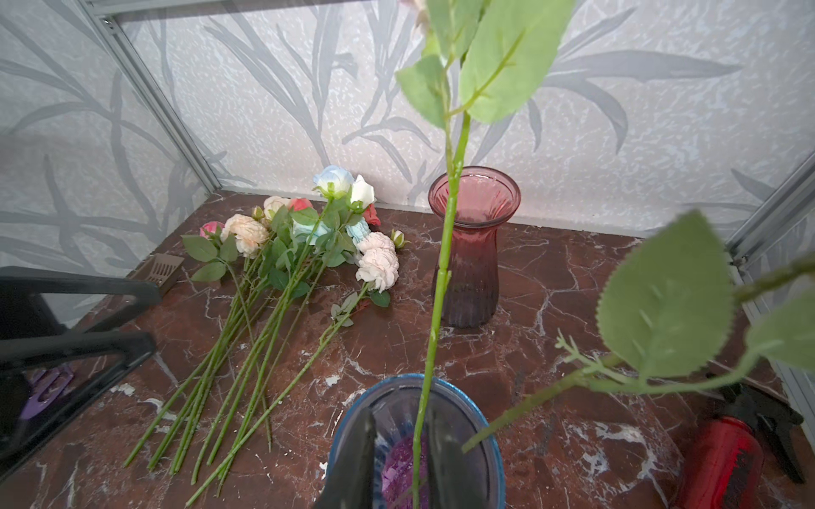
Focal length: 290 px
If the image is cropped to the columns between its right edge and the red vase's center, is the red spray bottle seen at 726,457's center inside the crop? yes
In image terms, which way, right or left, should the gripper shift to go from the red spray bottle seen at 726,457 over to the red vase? left
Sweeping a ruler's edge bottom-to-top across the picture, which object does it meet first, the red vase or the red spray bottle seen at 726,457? the red spray bottle
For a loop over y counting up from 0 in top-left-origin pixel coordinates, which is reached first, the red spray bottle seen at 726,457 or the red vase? the red vase
